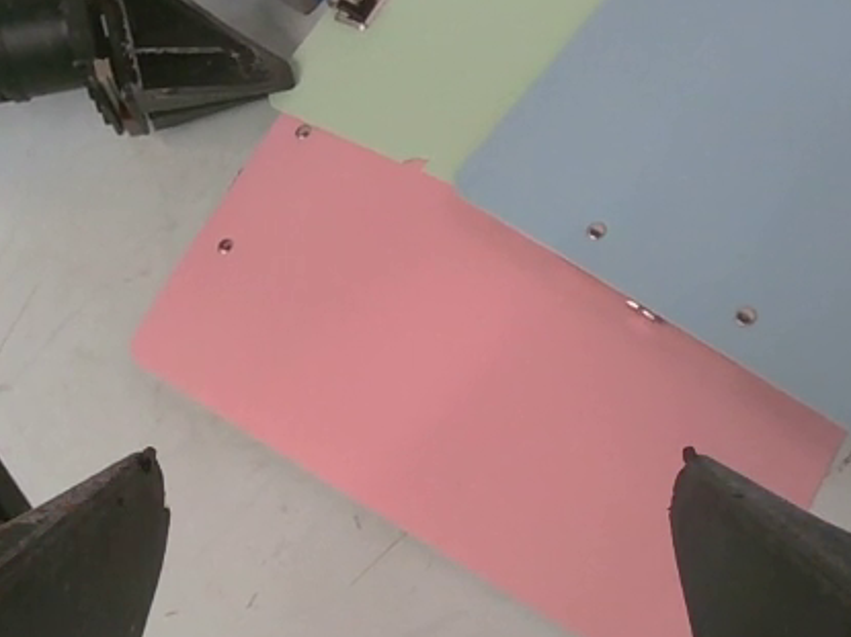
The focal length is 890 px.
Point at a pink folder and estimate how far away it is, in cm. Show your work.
Position in the image: (384, 332)
Edges: (406, 530), (572, 266)
Size in the image = √((572 − 406)² + (530 − 266)²) = 312 px
Actual size ≈ 13.5 cm
Distance = focal length × actual size ÷ size in the image = 890 × 13.5 ÷ 312 = 38.5 cm
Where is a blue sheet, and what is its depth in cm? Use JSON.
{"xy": [831, 115], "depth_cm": 37.3}
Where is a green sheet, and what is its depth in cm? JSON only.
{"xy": [409, 85], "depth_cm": 45.6}
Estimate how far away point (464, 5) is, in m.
0.46
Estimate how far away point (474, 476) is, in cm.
37.0
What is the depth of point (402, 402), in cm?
39.0
